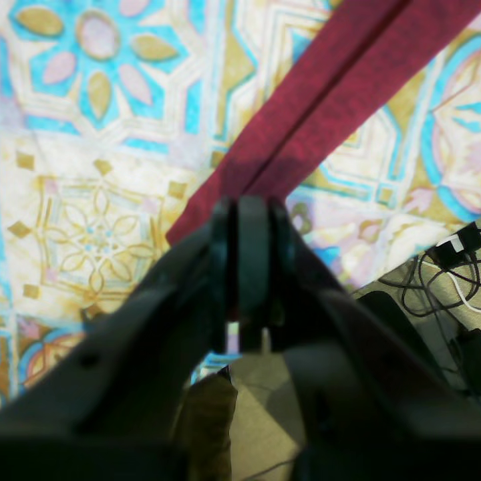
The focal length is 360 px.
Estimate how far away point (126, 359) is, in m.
0.062
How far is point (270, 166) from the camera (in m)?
0.150
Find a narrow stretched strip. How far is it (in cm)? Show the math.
Pixel: (343, 87)
Endpoints: (286, 75), (346, 138)
Size in the image = √((346 - 286)² + (138 - 75)²) = 87 px
Real size ≈ 3.5 cm
Depth = focal length · real size / size in the image = 360 · 3.5 / 87 = 14.5 cm
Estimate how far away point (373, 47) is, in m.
0.136
